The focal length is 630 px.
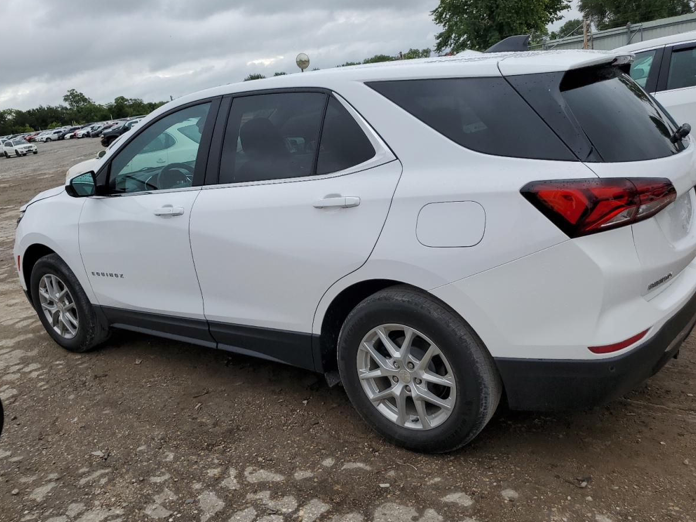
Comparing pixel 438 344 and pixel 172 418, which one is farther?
pixel 172 418

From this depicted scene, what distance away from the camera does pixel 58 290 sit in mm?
4566

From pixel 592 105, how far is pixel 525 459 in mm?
1561

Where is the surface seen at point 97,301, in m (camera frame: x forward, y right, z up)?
(4.28, -1.71, -0.28)

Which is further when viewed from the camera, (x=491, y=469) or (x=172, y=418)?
(x=172, y=418)

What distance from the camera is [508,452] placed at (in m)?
2.90

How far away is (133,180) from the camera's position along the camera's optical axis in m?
3.96

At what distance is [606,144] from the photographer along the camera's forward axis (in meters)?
2.43

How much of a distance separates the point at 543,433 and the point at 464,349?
2.65 feet

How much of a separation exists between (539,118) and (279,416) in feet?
6.71

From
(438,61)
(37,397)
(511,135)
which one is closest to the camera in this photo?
(511,135)

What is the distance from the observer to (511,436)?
3025 mm

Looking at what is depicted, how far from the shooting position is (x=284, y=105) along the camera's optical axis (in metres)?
3.27

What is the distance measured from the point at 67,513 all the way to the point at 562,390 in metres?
2.17

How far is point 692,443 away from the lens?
2.82 meters

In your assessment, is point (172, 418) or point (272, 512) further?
point (172, 418)

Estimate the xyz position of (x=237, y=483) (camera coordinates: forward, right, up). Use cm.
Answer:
(283, -50, -100)

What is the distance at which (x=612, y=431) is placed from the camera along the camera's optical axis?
298 centimetres

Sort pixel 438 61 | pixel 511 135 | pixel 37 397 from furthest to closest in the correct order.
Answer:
pixel 37 397, pixel 438 61, pixel 511 135

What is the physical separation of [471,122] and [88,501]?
236 centimetres

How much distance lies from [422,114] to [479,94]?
26 centimetres

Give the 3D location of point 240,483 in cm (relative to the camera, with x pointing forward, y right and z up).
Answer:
(283, -49, -100)

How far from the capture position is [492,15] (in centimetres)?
3512
